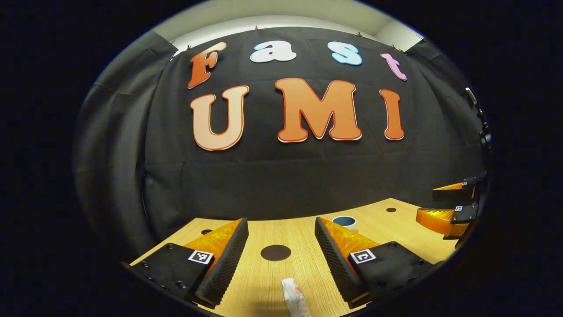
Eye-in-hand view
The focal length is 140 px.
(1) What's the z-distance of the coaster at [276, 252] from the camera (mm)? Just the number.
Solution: 320
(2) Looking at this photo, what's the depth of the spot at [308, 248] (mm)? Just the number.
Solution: 327
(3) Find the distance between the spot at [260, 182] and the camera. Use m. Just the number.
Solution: 0.654
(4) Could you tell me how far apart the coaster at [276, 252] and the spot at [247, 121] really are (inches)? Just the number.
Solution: 23.9
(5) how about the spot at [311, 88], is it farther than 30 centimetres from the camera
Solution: yes
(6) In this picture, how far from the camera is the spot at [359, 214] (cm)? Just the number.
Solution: 52.0
